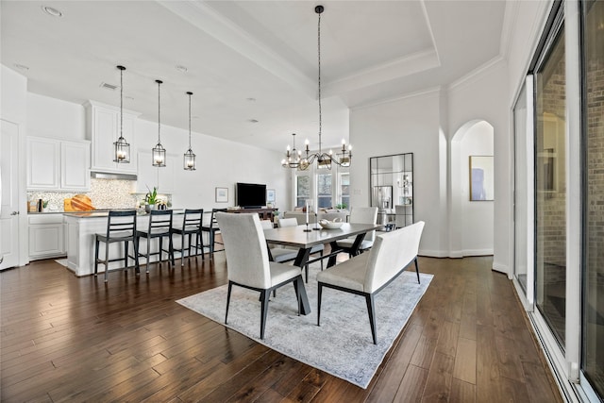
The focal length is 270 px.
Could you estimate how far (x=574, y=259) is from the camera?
4.74 ft

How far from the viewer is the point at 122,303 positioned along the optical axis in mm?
2904

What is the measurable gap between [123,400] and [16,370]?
92 centimetres

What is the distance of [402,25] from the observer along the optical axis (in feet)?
11.6

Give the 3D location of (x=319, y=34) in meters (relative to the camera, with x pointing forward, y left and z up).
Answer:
(3.73, -0.24, 2.27)

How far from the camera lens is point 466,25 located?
3.23 m

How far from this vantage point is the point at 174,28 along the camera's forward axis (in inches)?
125

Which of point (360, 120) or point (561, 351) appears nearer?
point (561, 351)

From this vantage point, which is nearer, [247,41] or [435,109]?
[247,41]

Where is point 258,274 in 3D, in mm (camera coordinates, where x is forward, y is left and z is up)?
(2203, 353, -584)

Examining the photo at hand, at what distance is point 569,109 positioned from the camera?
1.47 m

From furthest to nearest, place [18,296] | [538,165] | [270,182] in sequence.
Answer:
[270,182] > [18,296] > [538,165]

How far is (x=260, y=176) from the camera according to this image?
10695 mm

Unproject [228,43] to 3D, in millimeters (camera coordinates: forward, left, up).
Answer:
(3561, 950, 2046)

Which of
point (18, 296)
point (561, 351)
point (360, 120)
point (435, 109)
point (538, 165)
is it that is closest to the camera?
point (561, 351)

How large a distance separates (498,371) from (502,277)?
8.17 ft

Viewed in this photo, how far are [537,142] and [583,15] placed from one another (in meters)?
1.42

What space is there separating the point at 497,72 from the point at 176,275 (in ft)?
18.3

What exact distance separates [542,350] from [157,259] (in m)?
5.07

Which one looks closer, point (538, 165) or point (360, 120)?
point (538, 165)

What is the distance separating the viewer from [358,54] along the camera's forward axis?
4293 millimetres

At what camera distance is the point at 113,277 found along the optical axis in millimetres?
3846

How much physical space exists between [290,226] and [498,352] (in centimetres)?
243
